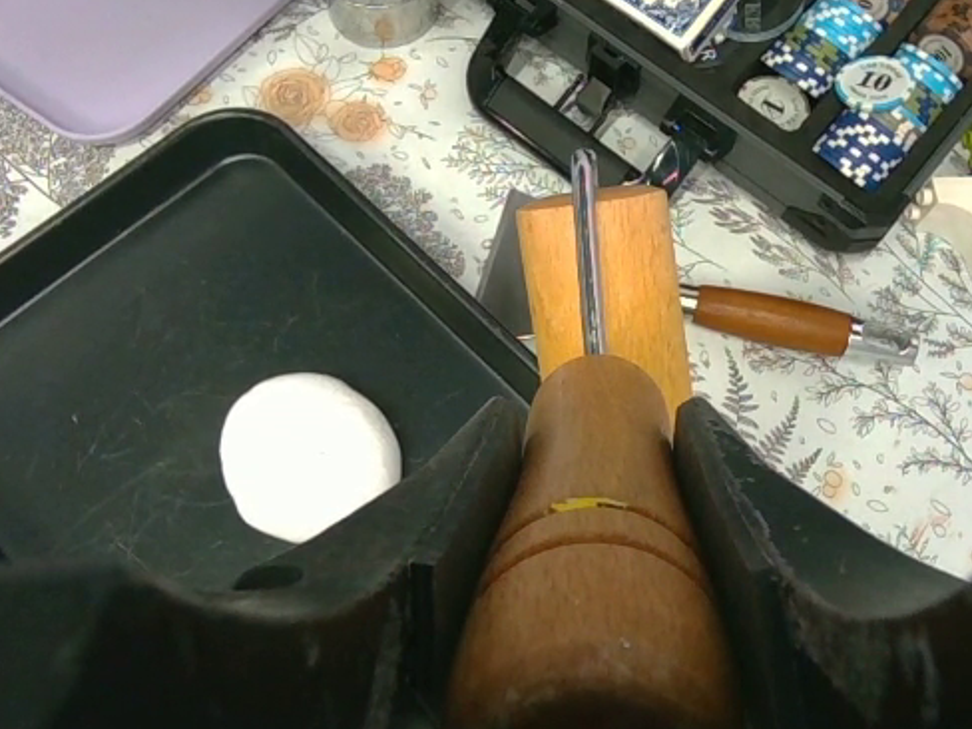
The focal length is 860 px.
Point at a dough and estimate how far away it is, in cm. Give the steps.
Location: (309, 449)
Opposite edges: (232, 494), (373, 405)
Span in pixels = sqrt((373 - 232)**2 + (494 - 405)**2) = 167 px
Actual span ~ 7.1 cm
Depth = focal length * actual span / span in pixels = 860 * 7.1 / 167 = 36.6 cm
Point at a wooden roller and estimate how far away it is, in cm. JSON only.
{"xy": [638, 249], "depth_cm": 21.7}
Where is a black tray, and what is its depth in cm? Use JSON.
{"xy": [32, 405], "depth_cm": 40.5}
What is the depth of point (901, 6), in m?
0.470
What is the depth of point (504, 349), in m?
0.414
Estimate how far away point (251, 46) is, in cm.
49.7
